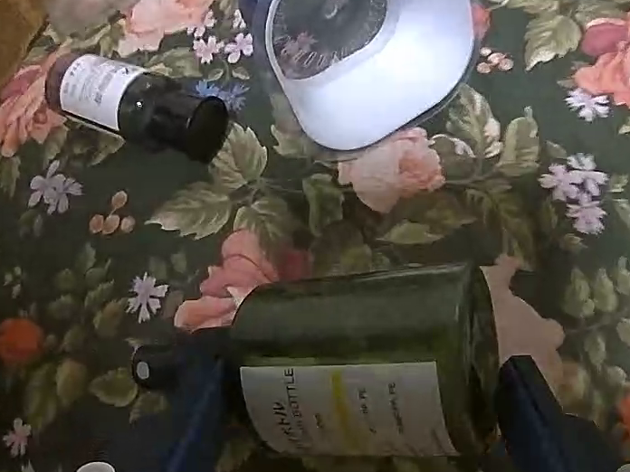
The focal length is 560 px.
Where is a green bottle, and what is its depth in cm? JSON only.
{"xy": [372, 364], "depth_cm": 10.0}
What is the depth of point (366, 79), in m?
0.18
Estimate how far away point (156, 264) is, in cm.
16.7
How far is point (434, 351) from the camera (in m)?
0.10
